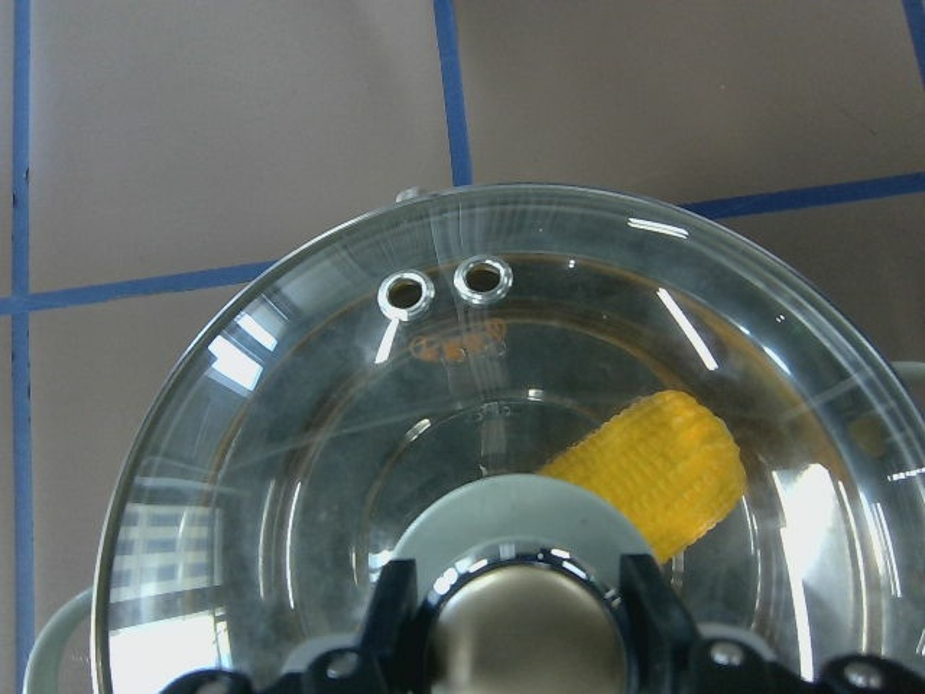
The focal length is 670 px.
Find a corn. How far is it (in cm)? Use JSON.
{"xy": [662, 461], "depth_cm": 22.3}
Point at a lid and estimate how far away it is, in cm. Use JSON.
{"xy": [431, 350], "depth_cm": 23.4}
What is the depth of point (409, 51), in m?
0.352
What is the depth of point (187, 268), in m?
0.345
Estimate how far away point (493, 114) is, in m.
0.343
